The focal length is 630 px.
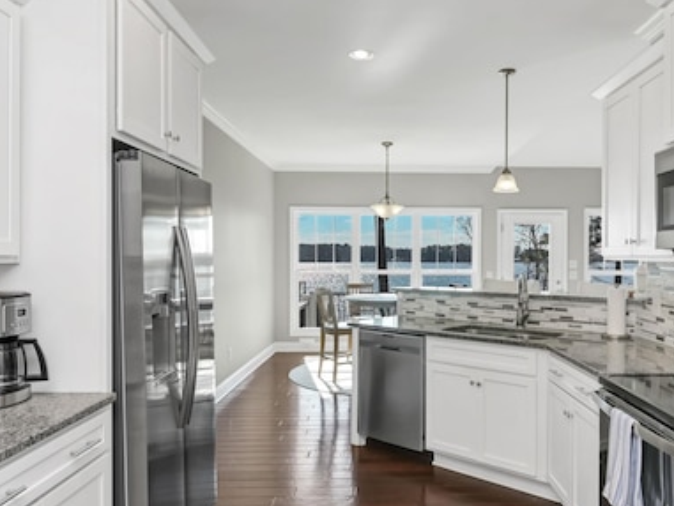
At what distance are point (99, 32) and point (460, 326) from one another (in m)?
2.94

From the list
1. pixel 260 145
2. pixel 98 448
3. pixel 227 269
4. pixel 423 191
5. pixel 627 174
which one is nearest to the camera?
pixel 98 448

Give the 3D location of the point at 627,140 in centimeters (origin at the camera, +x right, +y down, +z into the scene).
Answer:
(152, -59, 316)

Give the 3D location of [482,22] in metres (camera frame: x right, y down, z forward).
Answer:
(0.83, -1.31, 3.53)

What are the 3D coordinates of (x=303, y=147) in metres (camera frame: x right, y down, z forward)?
(-0.39, -1.27, 7.74)

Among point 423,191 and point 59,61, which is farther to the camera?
point 423,191

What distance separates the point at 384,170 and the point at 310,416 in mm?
4694

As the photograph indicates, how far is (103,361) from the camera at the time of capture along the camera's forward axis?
229cm

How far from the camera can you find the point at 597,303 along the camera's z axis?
12.2 feet

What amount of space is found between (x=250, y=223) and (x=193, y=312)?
4.86 m

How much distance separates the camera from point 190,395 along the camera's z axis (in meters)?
2.64

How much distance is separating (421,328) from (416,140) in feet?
11.2

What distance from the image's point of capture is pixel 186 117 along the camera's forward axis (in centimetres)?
303

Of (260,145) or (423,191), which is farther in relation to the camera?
(423,191)

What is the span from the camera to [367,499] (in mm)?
3436

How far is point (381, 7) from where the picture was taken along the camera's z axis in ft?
11.1

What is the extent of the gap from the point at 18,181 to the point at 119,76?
50 cm

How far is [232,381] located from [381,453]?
2.56 meters

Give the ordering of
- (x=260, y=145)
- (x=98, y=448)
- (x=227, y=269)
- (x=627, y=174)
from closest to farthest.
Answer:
1. (x=98, y=448)
2. (x=627, y=174)
3. (x=227, y=269)
4. (x=260, y=145)

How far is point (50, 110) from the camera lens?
2.33 metres

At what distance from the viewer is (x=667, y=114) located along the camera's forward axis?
95.0 inches

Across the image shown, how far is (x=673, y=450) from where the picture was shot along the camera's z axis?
5.43 feet

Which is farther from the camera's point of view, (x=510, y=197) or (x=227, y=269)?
(x=510, y=197)
